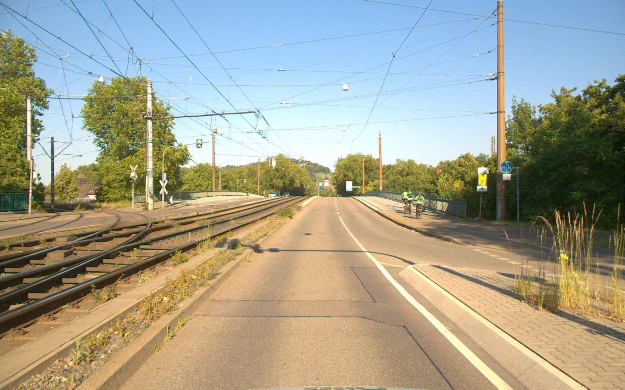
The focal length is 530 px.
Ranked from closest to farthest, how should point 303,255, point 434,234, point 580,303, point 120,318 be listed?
point 120,318 → point 580,303 → point 303,255 → point 434,234

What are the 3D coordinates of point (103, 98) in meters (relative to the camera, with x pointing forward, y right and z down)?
(59.34, -24.25, -10.00)

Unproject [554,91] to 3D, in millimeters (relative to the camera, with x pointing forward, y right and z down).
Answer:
(28015, 12626, -5108)

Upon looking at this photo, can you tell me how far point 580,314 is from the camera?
20.6 feet

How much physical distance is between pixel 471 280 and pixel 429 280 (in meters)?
0.70

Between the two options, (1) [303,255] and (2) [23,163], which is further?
(2) [23,163]

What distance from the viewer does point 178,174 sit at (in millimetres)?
67117

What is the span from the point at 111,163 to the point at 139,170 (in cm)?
661

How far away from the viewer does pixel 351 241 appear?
18.4 meters

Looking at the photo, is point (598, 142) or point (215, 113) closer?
point (598, 142)

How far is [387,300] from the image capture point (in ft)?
26.3

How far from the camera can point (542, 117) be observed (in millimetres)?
32257

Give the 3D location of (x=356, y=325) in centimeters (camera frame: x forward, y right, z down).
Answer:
(644, 48, 156)

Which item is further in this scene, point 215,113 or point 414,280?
point 215,113

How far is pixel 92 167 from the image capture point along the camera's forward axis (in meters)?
66.2

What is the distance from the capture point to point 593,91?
28701 mm

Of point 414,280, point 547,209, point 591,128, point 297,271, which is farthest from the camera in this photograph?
point 547,209

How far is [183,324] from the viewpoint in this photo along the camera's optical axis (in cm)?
610

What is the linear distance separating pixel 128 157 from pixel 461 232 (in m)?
51.9

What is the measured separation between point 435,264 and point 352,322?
6422 mm

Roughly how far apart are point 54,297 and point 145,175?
1799 inches

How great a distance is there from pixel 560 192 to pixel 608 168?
271cm

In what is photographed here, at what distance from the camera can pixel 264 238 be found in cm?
1782
